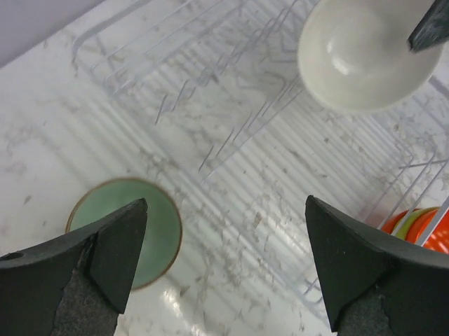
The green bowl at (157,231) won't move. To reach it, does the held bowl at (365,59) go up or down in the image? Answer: Down
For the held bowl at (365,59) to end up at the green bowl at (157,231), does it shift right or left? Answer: Left
